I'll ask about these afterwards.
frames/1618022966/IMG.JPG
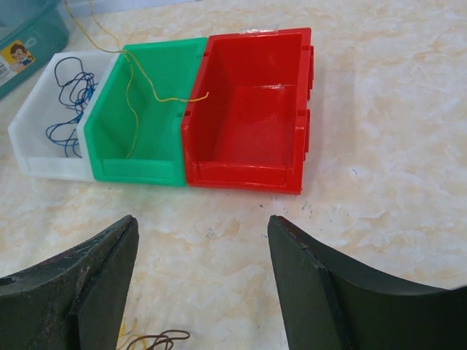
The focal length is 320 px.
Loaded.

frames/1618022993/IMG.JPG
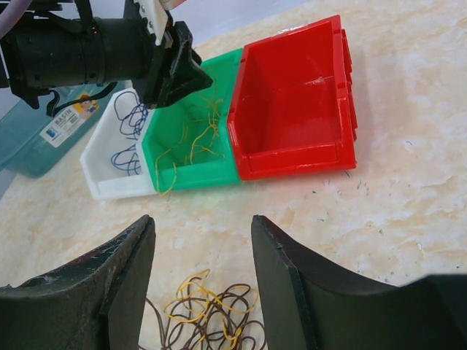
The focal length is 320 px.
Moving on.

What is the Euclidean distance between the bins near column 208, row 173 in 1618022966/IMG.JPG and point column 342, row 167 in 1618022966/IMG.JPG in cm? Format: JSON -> {"result_cm": 14.3}
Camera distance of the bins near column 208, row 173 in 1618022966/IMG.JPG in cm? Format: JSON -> {"result_cm": 32.9}
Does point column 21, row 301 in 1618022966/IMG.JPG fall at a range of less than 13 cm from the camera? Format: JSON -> {"result": true}
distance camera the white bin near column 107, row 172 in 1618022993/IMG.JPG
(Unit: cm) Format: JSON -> {"result_cm": 47.2}
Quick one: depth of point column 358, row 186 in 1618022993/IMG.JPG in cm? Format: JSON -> {"result_cm": 32.0}
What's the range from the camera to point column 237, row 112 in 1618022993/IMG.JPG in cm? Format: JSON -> {"result_cm": 34.7}
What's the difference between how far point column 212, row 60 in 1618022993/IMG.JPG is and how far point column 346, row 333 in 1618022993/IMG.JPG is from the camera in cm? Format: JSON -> {"result_cm": 37.7}
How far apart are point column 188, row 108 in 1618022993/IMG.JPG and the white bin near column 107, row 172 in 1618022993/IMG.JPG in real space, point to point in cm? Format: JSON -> {"result_cm": 15.8}
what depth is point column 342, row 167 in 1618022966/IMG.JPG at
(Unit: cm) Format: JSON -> {"result_cm": 34.4}
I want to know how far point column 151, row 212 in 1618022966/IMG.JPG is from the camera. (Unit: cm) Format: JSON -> {"result_cm": 36.6}
